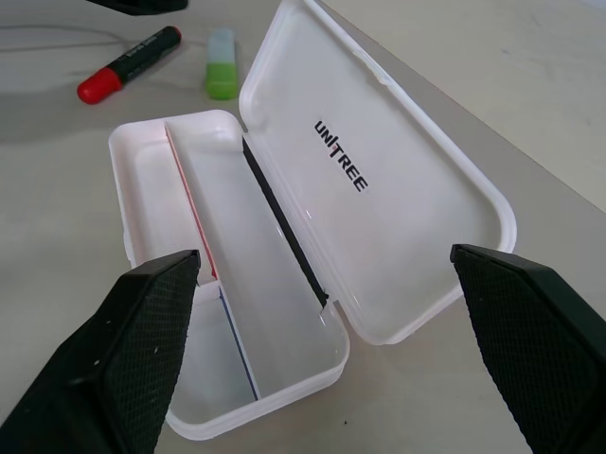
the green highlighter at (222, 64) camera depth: 12.8 inches
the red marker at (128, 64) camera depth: 12.2 inches
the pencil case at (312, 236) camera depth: 8.0 inches
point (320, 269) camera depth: 7.7 inches
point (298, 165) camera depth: 8.5 inches
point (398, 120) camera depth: 6.5 inches
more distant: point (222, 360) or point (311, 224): point (311, 224)
